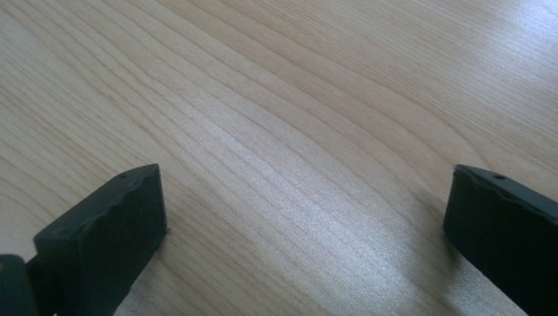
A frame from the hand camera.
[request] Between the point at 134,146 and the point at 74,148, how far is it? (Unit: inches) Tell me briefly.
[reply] Best guess: 1.0 inches.
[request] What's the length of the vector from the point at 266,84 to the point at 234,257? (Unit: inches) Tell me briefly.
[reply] ~2.8 inches
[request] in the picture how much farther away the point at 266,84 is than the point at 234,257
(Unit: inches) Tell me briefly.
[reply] Close to 1.2 inches.
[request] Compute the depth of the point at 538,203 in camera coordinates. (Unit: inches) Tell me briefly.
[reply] Maybe 2.4 inches.
